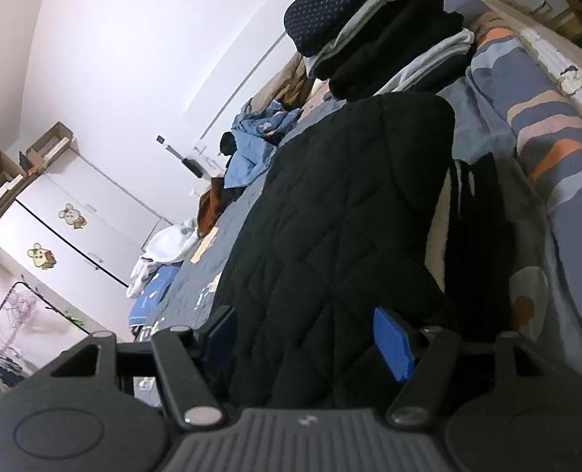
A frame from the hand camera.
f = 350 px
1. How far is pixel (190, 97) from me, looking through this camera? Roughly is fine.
About 7ft
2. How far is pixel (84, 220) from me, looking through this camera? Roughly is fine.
About 9ft
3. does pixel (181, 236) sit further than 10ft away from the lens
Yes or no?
No
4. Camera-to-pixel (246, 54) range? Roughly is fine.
About 6ft
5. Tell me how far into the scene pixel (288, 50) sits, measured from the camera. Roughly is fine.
About 5ft
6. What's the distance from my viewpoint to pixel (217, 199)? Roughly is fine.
About 5ft
